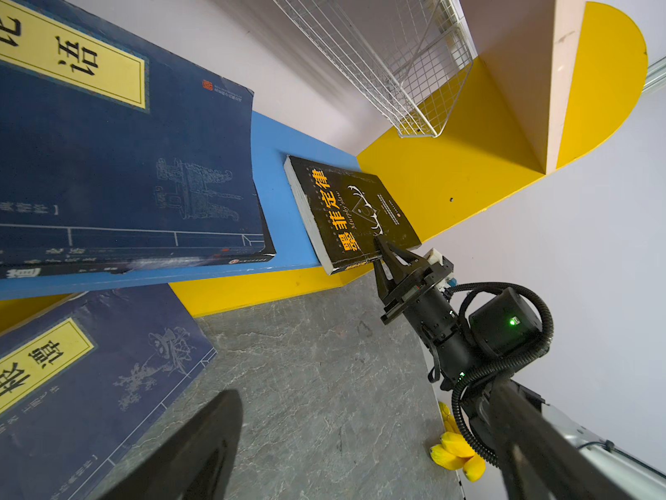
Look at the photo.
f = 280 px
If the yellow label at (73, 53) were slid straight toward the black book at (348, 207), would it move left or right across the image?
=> Right
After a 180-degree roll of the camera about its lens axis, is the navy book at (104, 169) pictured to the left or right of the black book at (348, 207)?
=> Right
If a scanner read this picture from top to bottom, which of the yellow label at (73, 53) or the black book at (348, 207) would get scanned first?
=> The yellow label
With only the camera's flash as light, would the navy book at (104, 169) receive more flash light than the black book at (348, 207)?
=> Yes
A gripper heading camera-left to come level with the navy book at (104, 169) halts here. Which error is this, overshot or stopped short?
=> Stopped short
